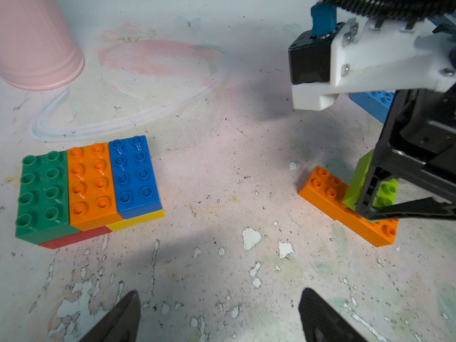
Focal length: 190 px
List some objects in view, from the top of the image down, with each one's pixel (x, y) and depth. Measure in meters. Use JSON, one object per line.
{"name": "blue toy brick", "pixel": [323, 15], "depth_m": 0.119}
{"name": "blue toy brick", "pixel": [136, 194], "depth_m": 0.153}
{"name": "green toy brick", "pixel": [386, 196], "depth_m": 0.168}
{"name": "orange toy brick", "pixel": [92, 205], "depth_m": 0.146}
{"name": "green toy brick", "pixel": [43, 212], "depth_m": 0.139}
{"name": "yellow toy brick", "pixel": [129, 223], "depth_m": 0.169}
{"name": "red toy brick", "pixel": [56, 243], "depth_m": 0.155}

